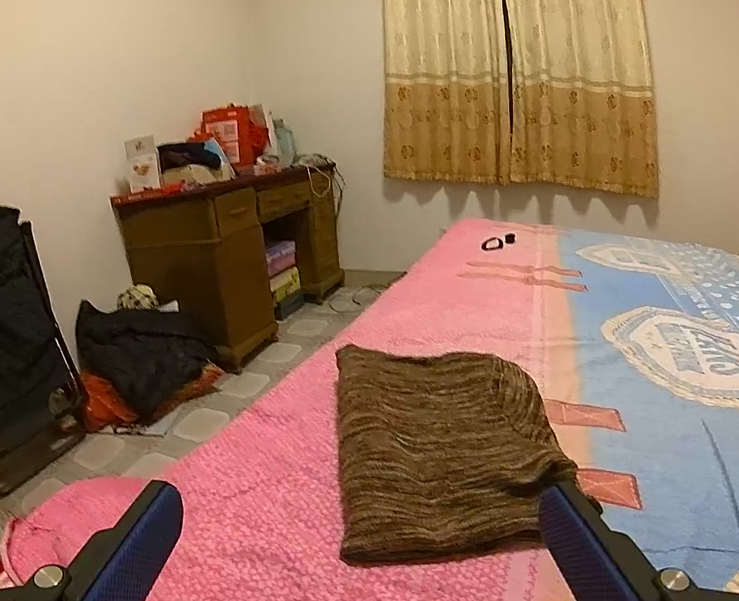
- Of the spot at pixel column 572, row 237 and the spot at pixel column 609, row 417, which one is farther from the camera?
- The spot at pixel column 572, row 237.
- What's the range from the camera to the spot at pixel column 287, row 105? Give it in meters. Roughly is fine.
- Around 2.5 metres.
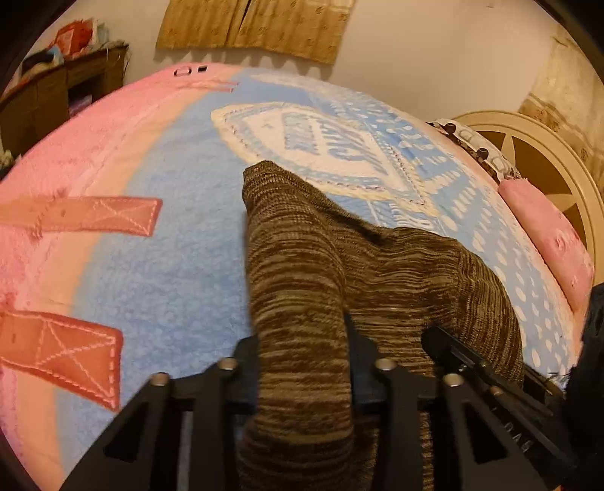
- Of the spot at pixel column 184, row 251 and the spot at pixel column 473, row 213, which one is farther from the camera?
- The spot at pixel column 473, row 213.
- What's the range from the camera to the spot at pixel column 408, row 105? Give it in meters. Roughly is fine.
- Around 1.7 metres.
